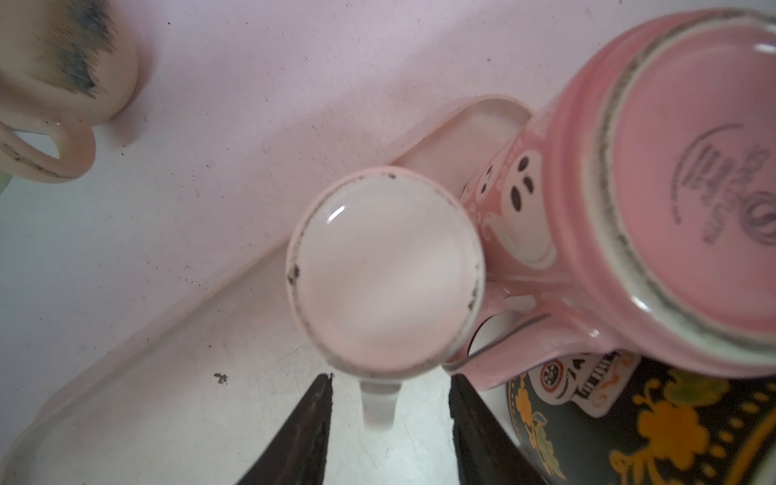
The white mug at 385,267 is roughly 0.052 metres across.
